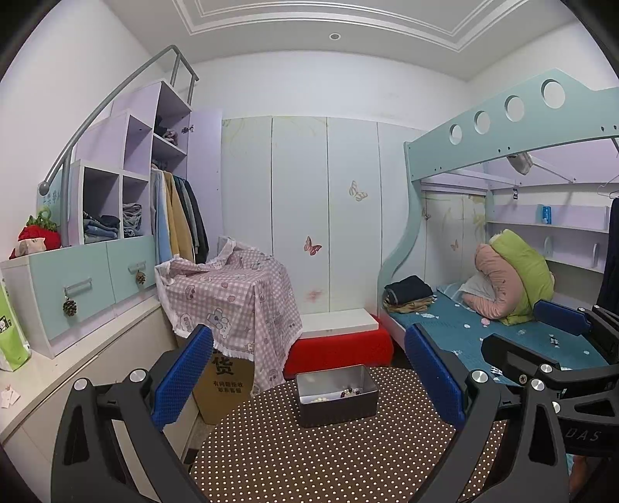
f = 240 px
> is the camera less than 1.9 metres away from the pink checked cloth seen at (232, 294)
Yes.
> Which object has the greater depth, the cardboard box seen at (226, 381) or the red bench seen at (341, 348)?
The red bench lies farther out.
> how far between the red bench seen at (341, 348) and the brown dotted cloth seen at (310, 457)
approx 1.19 metres
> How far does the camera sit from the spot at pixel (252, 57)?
I'd say 1.43 metres.
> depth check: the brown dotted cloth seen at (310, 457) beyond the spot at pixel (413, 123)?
No.
